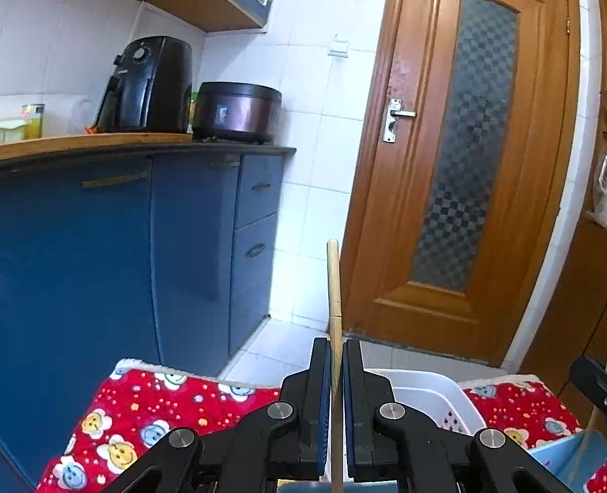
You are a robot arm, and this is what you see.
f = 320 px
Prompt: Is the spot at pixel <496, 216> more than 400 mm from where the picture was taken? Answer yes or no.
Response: yes

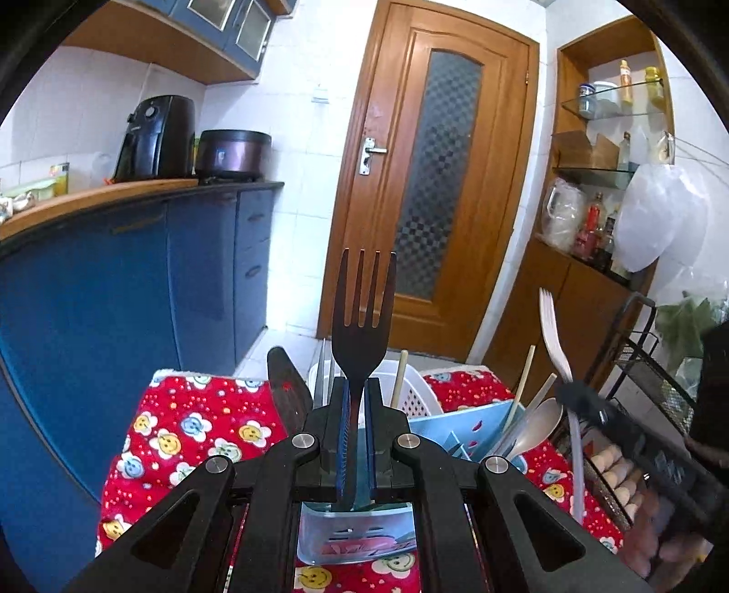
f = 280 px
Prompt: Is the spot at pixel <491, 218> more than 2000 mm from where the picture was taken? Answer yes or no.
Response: no

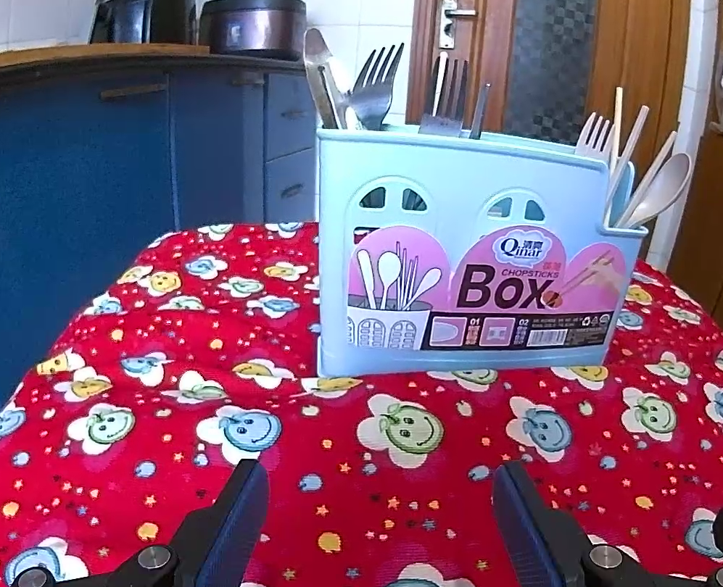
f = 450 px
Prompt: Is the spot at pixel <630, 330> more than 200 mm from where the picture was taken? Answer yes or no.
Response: yes

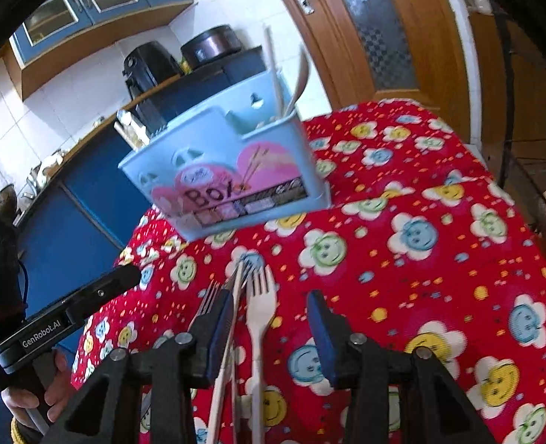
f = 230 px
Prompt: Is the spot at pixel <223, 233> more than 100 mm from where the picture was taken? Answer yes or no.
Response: yes

